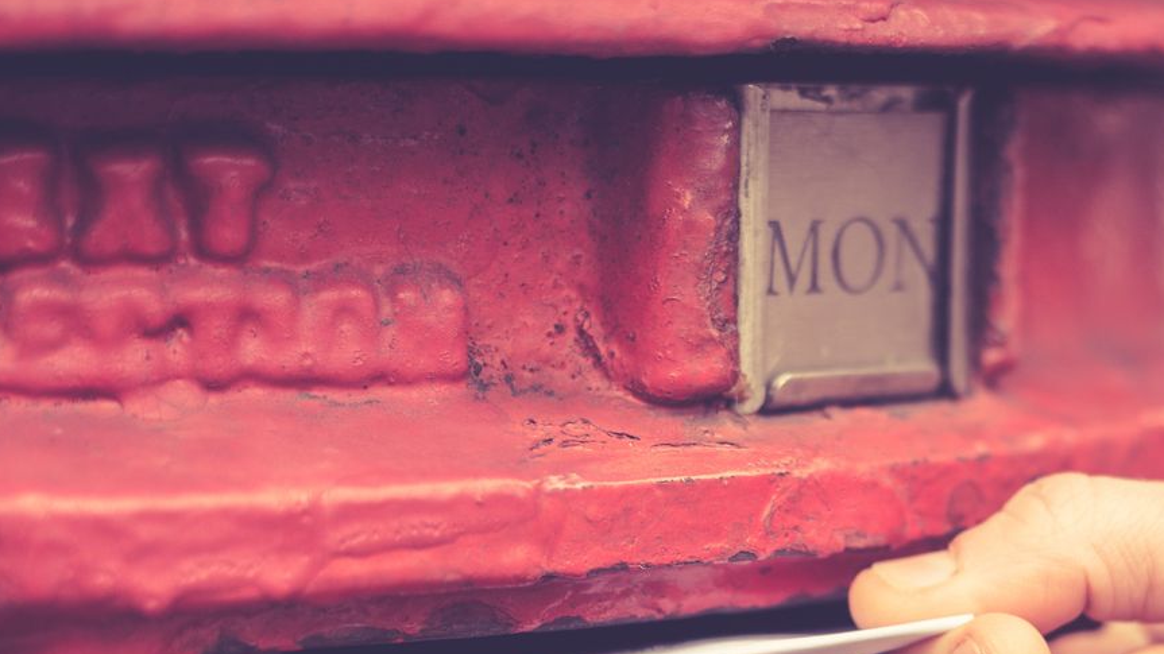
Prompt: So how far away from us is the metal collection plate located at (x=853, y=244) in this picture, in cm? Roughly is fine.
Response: Its depth is about 54 centimetres.

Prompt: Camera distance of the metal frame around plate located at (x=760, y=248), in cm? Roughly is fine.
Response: About 52 centimetres from the camera.

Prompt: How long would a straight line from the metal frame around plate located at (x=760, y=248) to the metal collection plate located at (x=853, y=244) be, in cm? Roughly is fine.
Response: The distance is about 3 centimetres.

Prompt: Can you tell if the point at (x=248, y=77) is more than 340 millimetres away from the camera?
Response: Yes

